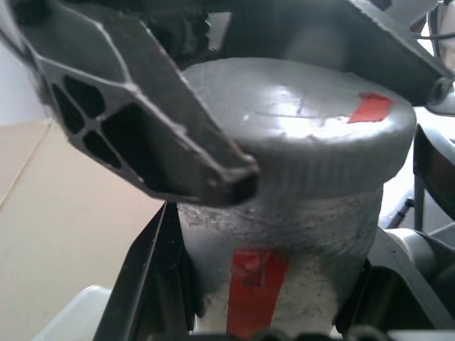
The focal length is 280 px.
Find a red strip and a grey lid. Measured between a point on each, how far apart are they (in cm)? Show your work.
Red strip: pixel (252, 308), depth ≈ 6.0 cm
Grey lid: pixel (362, 152), depth ≈ 5.1 cm
Gap across the image ≈ 3.8 cm
Depth gap = 6.0 - 5.1 = 0.9 cm
Straight-line distance = √(gap across the image² + depth gap²) = √(3.8² + 0.9²) = 3.9 cm
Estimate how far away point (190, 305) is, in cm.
6.6
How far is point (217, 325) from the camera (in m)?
0.066
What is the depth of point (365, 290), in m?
0.063
